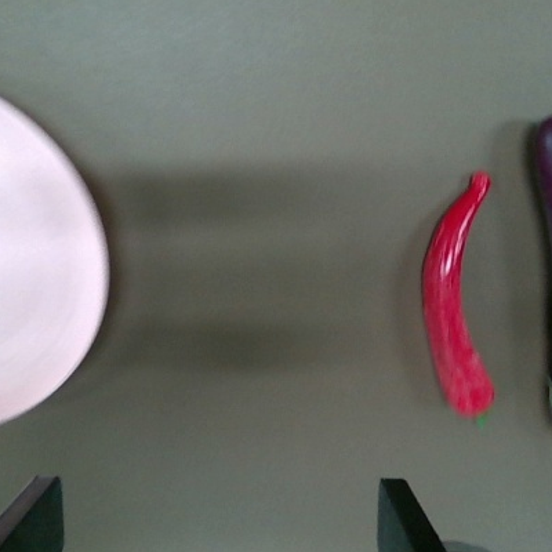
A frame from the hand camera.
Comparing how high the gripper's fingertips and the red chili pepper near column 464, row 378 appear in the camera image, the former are lower.
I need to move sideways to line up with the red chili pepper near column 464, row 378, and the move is 14.5 centimetres to the right.
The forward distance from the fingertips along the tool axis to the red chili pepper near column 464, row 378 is 18.1 centimetres.
